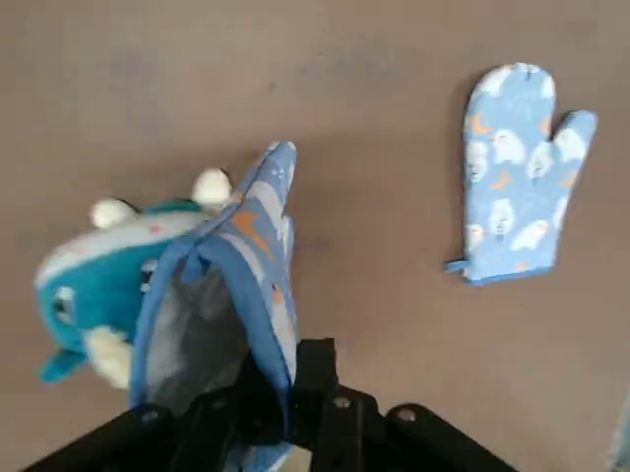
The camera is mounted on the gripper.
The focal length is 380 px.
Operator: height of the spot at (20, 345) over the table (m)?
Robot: It's 0.000 meters up.
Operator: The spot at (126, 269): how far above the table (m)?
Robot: It's 0.167 meters up.
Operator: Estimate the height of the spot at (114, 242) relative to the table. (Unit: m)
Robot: Its height is 0.147 meters.
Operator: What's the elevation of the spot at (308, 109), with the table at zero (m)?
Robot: Its height is 0.000 meters.
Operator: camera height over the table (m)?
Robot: The camera is at 0.405 meters.
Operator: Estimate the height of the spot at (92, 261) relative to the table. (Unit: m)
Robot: It's 0.157 meters up.
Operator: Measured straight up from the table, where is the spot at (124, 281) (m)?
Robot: Its height is 0.171 meters.
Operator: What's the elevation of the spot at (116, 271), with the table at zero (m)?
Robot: Its height is 0.167 meters.
